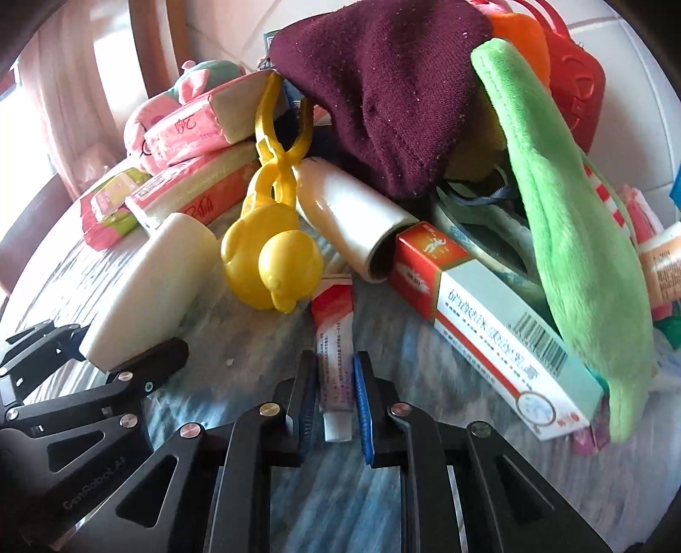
is the spot at pixel (140,445) closer than 4.5 centimetres to the camera
Answer: No
How far is it from the roll seen at (157,280) over to the small red-and-white tube seen at (333,336)? Answer in centimeters.
Answer: 9.4 centimetres
Camera-to-spot at pixel (303,240) range? Answer in centimeters.
Answer: 11.3 centimetres
Compute the depth of the spot at pixel (454,251) in camera coordinates. Answer in centimeters.
Answer: 11.0 centimetres
how far away is the spot at pixel (386,400) from the camera in this shot
Answer in centimeters.
Answer: 8.6 centimetres
From the spot at pixel (257,268), how far is the spot at pixel (327,160)? Answer in centimeters.
Answer: 10.0 centimetres
depth of the roll seen at (157,280)
Answer in centimeters.
Answer: 11.1 centimetres
